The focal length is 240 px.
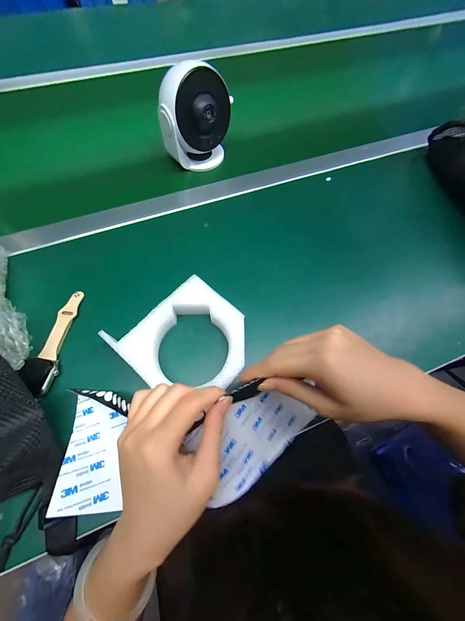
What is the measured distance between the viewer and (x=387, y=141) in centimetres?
44.5

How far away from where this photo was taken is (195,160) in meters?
0.412

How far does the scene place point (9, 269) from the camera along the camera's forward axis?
0.322m

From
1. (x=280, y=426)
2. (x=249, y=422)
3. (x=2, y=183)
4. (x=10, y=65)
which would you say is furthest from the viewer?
(x=10, y=65)

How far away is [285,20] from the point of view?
0.741 meters

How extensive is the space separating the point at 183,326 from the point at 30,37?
1046 mm

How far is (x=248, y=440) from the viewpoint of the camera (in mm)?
216

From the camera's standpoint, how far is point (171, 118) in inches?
13.40

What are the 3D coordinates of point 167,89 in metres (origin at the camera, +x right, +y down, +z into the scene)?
(-0.089, -0.305, 0.329)

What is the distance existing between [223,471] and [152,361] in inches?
4.90

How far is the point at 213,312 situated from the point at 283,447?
15.9 cm

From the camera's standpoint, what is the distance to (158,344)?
28.4 centimetres

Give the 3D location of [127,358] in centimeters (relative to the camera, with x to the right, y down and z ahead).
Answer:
(-10.9, 5.0, 24.8)

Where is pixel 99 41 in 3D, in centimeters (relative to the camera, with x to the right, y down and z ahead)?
(-43.3, -87.2, 77.4)

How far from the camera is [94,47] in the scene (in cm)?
78.2

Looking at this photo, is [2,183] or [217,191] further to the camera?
[2,183]

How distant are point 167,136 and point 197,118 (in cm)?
5.4

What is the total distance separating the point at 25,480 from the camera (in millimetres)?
200

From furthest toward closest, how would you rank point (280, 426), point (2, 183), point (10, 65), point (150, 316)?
point (10, 65)
point (2, 183)
point (150, 316)
point (280, 426)

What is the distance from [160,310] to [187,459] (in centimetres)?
15.8

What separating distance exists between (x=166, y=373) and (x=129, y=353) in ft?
0.165

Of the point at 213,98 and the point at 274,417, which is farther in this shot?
the point at 213,98

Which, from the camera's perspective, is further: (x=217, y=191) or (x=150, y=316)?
(x=217, y=191)
